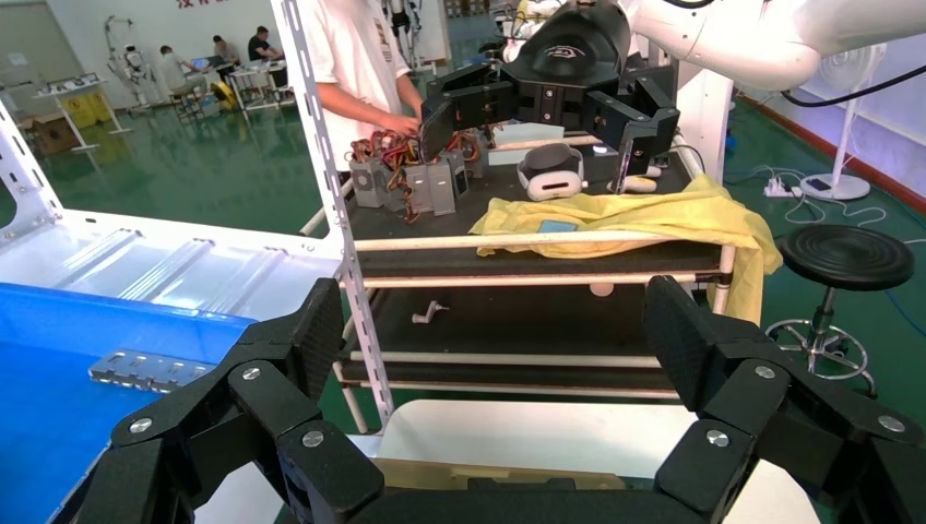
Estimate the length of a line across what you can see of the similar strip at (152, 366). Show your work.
Physical size ~ 3.8 cm
Edge pixels: (148, 390), (155, 353)
Apparent size = sqrt((155 - 148)**2 + (390 - 353)**2) = 38 px
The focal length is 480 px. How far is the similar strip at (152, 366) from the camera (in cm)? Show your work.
Distance = focal length * physical size / apparent size = 480 * 3.8 / 38 = 48.0 cm
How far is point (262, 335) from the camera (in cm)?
12.3
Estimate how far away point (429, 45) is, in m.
5.231
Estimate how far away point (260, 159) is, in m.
4.526
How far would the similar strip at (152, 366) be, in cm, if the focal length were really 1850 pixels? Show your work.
Distance = focal length * physical size / apparent size = 1850 * 3.8 / 38 = 185.0 cm
